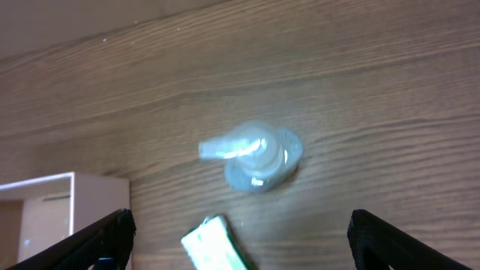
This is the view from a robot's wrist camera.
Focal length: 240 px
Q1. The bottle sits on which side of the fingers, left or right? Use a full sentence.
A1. The side of the gripper that the bottle is on is the right.

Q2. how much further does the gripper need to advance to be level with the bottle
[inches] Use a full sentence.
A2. Depth-wise, along the approach, the bottle lies in front of the fingers by 3.1 inches.

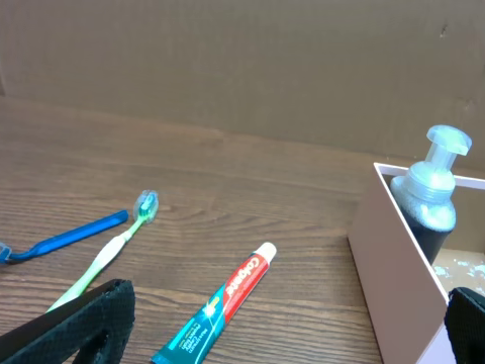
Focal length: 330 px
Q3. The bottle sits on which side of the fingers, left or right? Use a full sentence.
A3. The side of the gripper that the bottle is on is the right.

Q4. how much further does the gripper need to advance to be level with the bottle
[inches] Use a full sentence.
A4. Depth-wise, along the approach, the bottle lies in front of the fingers by 7.0 inches.

